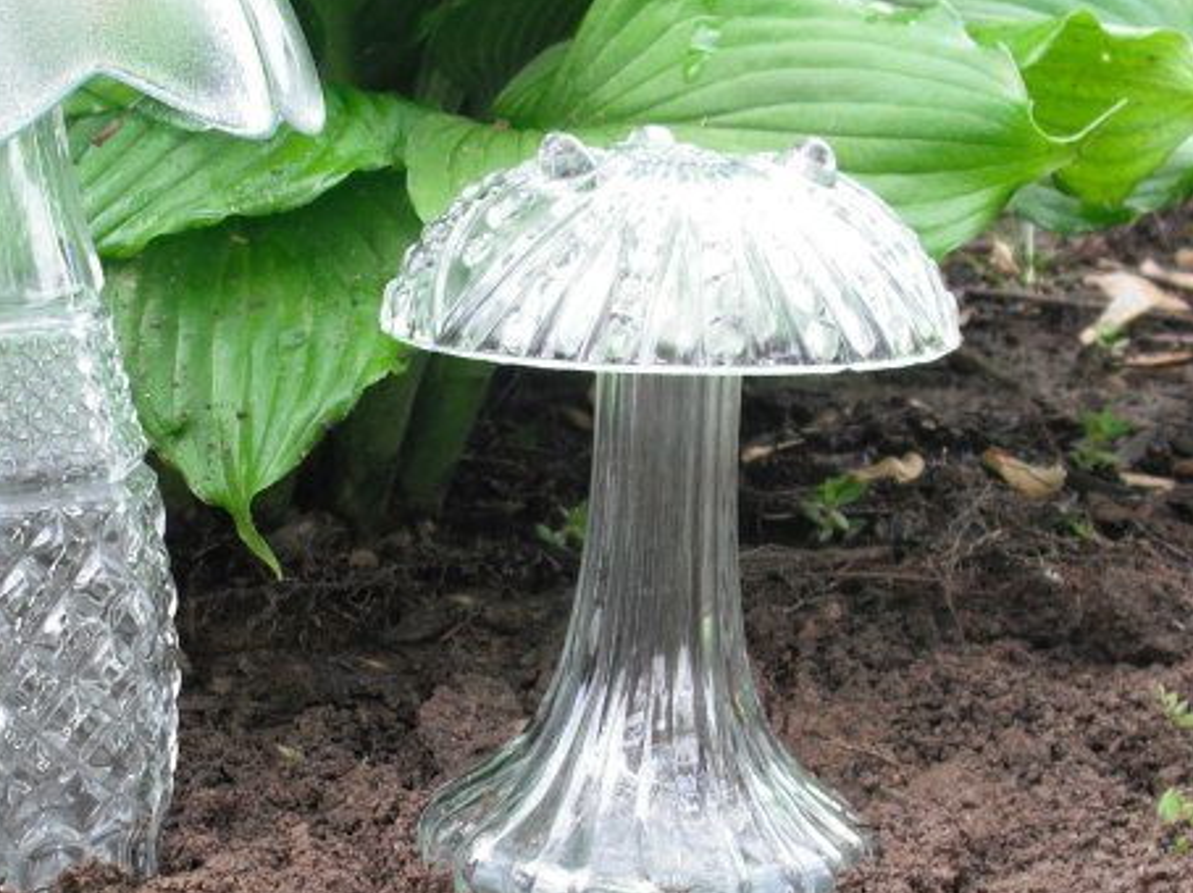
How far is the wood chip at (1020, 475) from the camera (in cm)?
91.1
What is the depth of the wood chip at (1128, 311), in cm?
114.3
